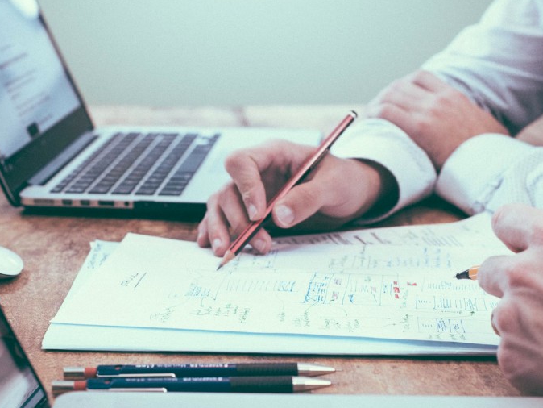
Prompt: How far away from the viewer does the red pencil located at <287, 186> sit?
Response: about 55.2 cm

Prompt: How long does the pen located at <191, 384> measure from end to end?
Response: about 14.5 cm

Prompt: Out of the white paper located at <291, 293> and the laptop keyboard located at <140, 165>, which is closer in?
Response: the white paper

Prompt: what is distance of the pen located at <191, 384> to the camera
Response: about 39.2 cm

